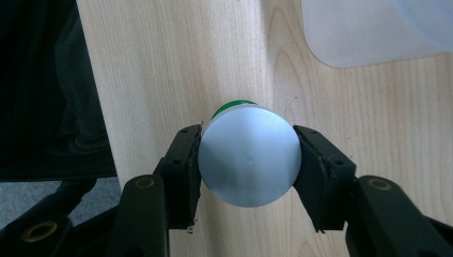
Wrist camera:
Q: Where along the depth axis is the small round container at (249, 151), counting from the camera in inches? Roughly is fine. Digits only.
A: 3
Q: Does a 0.64 in opening suffice to grasp the small round container at (249, 151) across its width?
A: no
